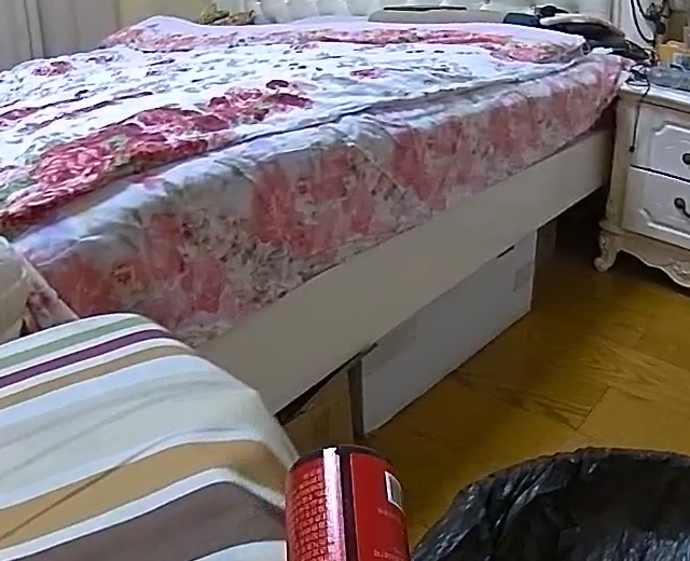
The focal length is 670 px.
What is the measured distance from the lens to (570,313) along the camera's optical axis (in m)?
1.592

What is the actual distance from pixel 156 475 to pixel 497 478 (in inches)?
6.56

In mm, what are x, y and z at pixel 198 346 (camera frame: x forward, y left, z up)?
(744, 167, -72)

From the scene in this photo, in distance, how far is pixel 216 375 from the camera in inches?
12.04

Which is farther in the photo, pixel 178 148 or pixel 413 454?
pixel 413 454

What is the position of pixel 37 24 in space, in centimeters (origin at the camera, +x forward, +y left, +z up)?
(266.7, 137.0, 126.3)

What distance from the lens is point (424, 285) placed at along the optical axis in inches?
44.39

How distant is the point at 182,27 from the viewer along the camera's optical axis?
2.322m

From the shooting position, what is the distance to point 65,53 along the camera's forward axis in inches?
111.01

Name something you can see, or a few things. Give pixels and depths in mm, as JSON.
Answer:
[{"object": "floral cover", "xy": [215, 163], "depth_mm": 727}]

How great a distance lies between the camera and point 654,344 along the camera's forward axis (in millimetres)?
1463

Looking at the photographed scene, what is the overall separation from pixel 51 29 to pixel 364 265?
8.332 feet

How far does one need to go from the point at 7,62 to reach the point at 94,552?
9.862 ft

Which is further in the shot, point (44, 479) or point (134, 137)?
point (134, 137)

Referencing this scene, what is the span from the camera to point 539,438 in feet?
3.863

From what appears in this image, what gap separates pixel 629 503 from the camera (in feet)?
1.047

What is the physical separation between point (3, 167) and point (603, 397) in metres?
1.160
